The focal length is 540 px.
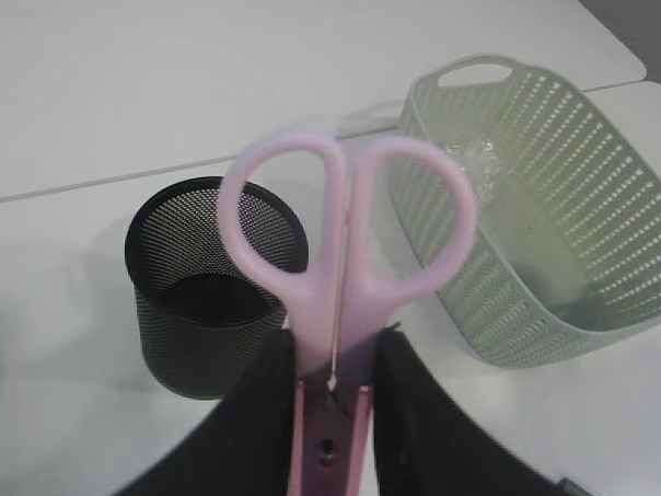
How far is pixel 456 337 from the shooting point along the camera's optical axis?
0.368 metres

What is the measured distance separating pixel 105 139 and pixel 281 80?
6.31 inches

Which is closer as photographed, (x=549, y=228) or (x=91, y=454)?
(x=91, y=454)

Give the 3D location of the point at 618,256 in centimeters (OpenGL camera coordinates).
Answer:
(20.8, -0.6, -39.5)

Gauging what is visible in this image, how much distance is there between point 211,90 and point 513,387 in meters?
0.322

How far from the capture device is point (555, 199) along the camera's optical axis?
43.6cm

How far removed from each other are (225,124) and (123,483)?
26.5cm

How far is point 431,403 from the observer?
89 mm

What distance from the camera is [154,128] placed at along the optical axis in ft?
1.336

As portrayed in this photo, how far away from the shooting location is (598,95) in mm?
570

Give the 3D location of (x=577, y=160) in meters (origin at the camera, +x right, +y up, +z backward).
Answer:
(0.190, 0.068, -0.417)

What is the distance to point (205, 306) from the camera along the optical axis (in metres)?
0.328

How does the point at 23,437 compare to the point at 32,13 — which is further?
the point at 32,13

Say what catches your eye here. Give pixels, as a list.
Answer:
- black mesh pen holder (216, 284)
- pink scissors (343, 257)

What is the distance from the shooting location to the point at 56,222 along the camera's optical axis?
34.7 cm

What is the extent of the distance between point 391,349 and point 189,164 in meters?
0.322

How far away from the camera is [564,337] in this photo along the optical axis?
0.282 meters

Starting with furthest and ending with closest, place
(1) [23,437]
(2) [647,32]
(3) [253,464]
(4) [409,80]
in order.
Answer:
(2) [647,32], (4) [409,80], (1) [23,437], (3) [253,464]
